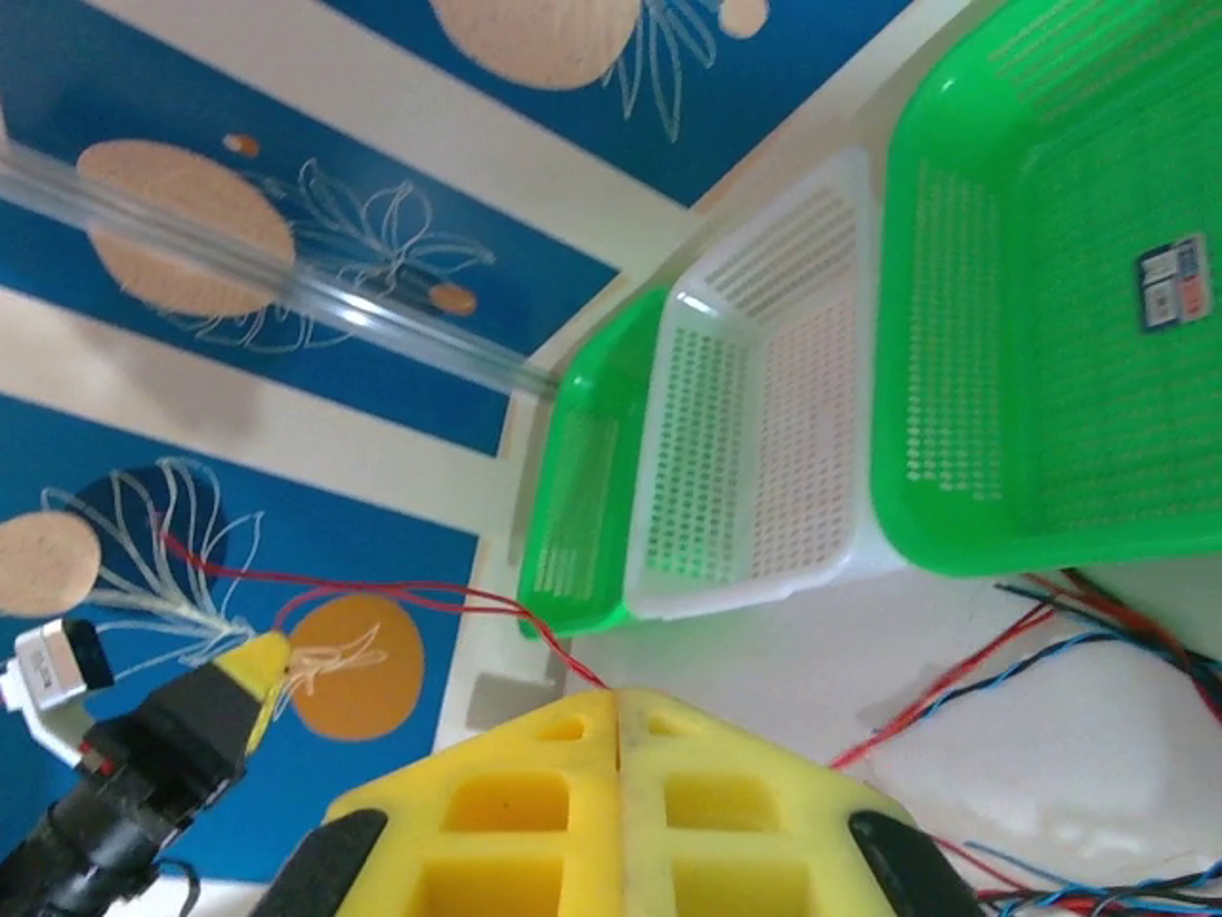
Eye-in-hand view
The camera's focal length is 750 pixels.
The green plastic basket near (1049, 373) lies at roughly 47 centimeters from the camera.
